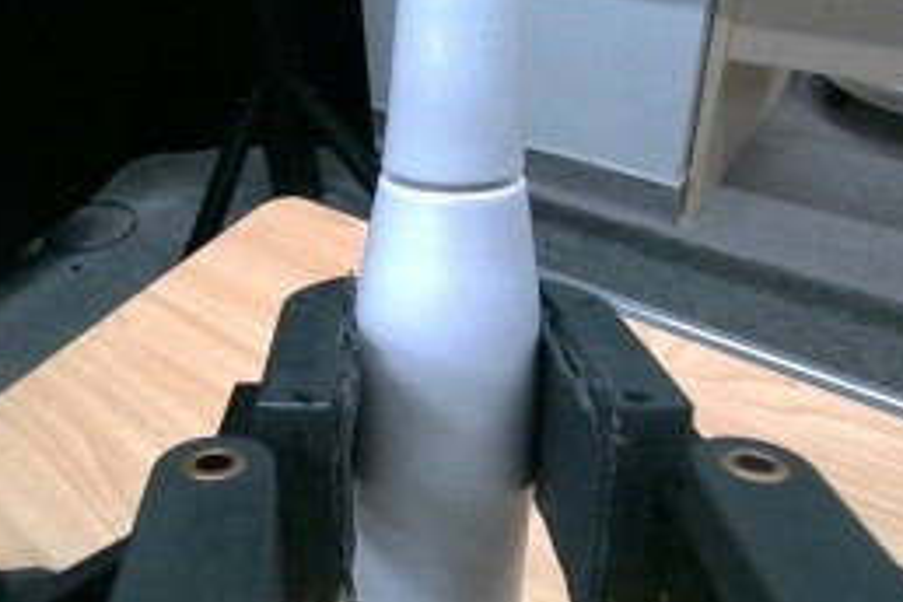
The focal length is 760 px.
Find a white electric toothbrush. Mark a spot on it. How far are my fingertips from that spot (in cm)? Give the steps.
Where the fingertips would meet: at (436, 337), depth ≈ 11.2 cm
White electric toothbrush: at (442, 362), depth ≈ 8.6 cm
Forward = object depth - fingertip depth = 8.6 - 11.2 = -2.6 cm
Right of the fingertips ≈ -0.1 cm
Down from the fingertips ≈ 0.1 cm
Total distance = √(forward² + right² + down²) = √((-2.6)² + (-0.1)² + 0.1²) = 2.6 cm
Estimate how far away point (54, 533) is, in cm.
37.2
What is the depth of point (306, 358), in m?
0.082
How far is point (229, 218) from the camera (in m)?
1.649
